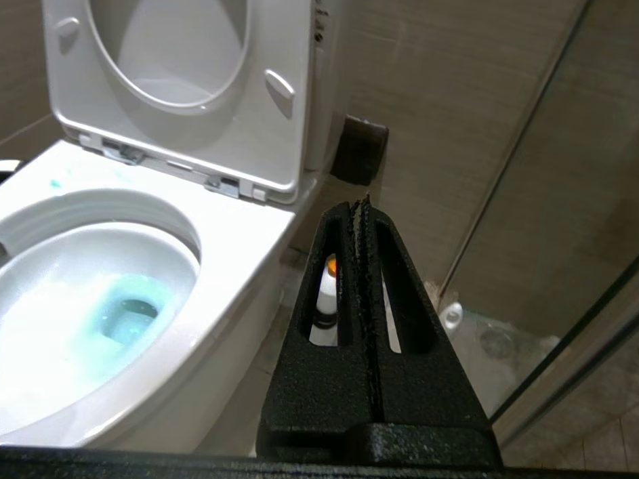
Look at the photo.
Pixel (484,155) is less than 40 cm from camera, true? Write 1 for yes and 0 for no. 0
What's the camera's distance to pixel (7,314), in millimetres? 582 mm
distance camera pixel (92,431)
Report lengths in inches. 15.5 in
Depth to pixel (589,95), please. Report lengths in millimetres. 695 mm
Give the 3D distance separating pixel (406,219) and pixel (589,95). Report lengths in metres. 0.413 m
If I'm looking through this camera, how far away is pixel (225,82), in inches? 22.2 in
